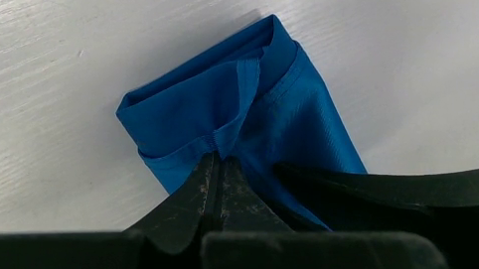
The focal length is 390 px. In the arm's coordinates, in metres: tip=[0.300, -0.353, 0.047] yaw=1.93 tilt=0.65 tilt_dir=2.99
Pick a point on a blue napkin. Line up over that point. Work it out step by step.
Blue napkin: at (249, 100)
Where the gripper would land: (198, 132)
Error right in the image ≈ 0.013 m
Error up in the image ≈ 0.022 m
Image right, in the arm's axes = (cos(yaw), sin(yaw)) = (cos(1.93), sin(1.93)) = (-0.352, 0.936)
Image up, in the arm's axes = (-sin(yaw), cos(yaw)) = (-0.936, -0.352)
Move = error right × image right + error up × image up = 0.013 × (-0.352, 0.936) + 0.022 × (-0.936, -0.352) = (-0.025, 0.004) m
New position = tip + move = (0.300, -0.353) + (-0.025, 0.004) = (0.275, -0.349) m
Distance to move = √((-0.025)² + 0.004²) = 0.025 m
Lined up already (within 0.02 m)? 0.025 ≥ 0.02, so no
